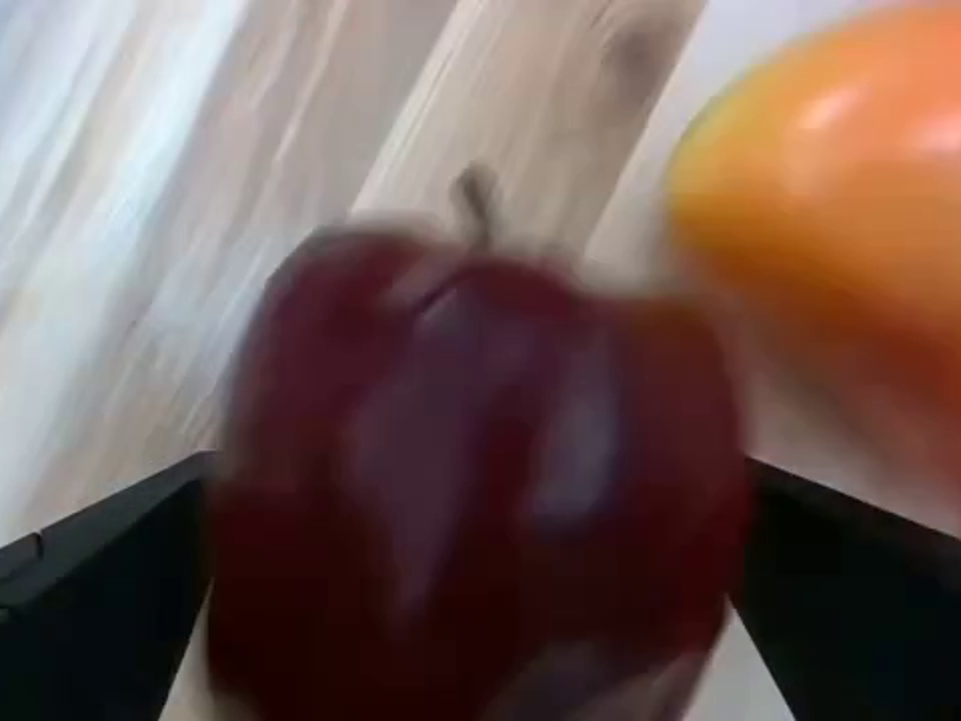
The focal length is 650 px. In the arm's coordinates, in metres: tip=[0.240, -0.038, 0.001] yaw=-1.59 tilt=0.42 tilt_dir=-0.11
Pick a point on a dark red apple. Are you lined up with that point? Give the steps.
Dark red apple: pixel (483, 471)
Where the gripper would land: (458, 480)
Gap right in the picture ≈ -0.001 m
Gap up in the picture ≈ 0.004 m
Picture right, in the arm's axes = (cos(yaw), sin(yaw)) = (cos(-1.59), sin(-1.59)) = (-0.019, -1.000)
Picture up, in the arm's axes = (-sin(yaw), cos(yaw)) = (1.000, -0.019)
Move = gap right · picture right + gap up · picture up = -0.001 · (-0.019, -1.000) + 0.004 · (1.000, -0.019) = (0.004, 0.001) m
New position = tip + move = (0.240, -0.038) + (0.004, 0.001) = (0.244, -0.037) m
Distance to move = √(0.004² + 0.001²) = 0.004 m
Lined up (within 0.02 m)? 0.004 < 0.02, so yes
